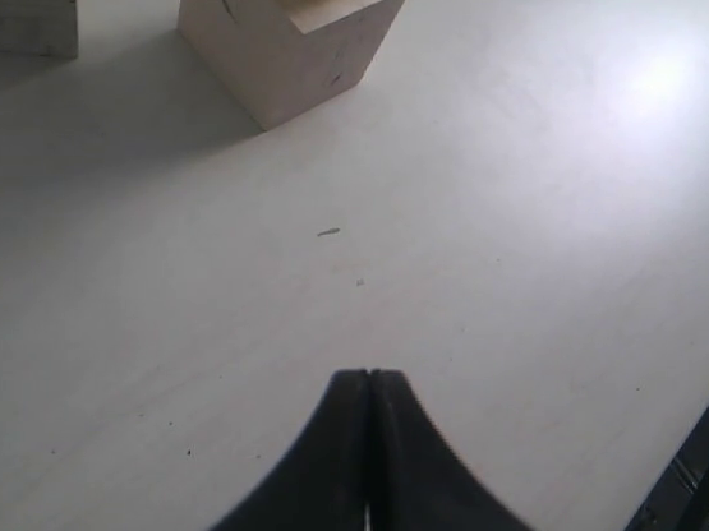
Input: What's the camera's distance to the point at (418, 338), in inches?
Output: roughly 13.1 in
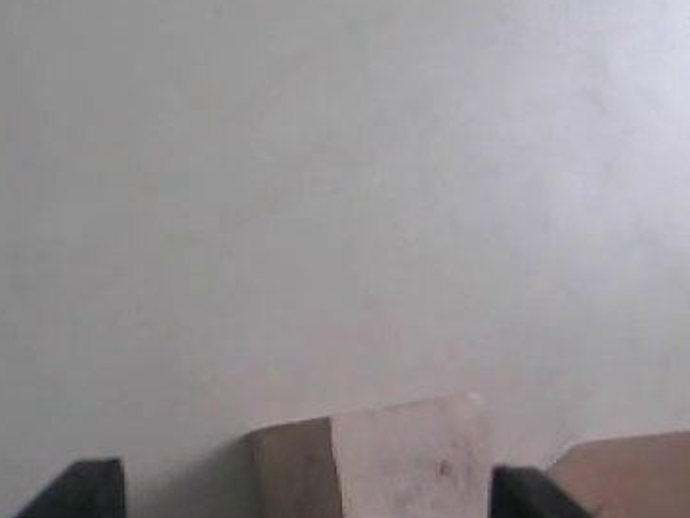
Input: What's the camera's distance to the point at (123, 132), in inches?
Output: roughly 8.6 in
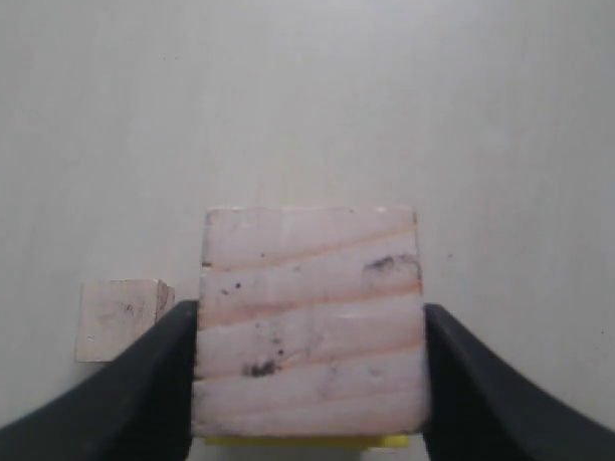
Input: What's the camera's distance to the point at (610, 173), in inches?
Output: roughly 12.7 in
